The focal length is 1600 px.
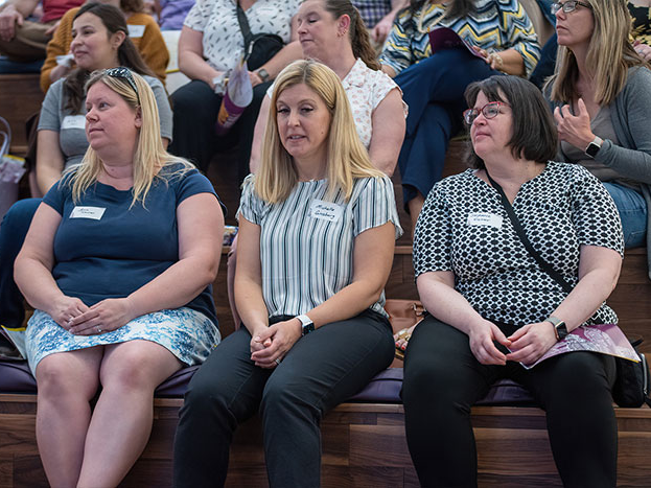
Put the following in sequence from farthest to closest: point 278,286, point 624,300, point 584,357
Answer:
point 624,300
point 278,286
point 584,357

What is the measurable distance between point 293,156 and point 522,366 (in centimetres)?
106

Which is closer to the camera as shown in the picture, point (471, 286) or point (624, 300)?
point (471, 286)

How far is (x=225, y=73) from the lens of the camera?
722 cm

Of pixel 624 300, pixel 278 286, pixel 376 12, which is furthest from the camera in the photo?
pixel 376 12

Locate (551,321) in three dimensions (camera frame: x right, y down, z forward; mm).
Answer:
(538, 184, 3825)

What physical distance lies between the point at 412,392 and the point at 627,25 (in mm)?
2140

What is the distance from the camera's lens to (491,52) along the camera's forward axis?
6629mm

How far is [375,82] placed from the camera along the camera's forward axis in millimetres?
5751

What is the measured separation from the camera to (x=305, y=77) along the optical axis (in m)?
4.50

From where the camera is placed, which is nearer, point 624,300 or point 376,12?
point 624,300

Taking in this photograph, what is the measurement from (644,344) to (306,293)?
4.63 feet

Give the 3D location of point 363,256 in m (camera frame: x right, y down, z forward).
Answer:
(0.10, 0.03, 4.32)

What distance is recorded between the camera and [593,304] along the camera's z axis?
389 centimetres

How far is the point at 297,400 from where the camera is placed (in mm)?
3730

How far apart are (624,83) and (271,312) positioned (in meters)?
1.67

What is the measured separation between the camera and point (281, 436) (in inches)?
145

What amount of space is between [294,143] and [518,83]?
64cm

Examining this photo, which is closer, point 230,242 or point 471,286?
point 471,286

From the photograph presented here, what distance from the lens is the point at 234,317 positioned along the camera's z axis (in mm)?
4760

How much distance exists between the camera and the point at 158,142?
495cm

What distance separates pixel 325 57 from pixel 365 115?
1.31 feet

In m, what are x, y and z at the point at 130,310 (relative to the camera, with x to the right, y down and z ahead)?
(-0.52, 0.18, 4.29)
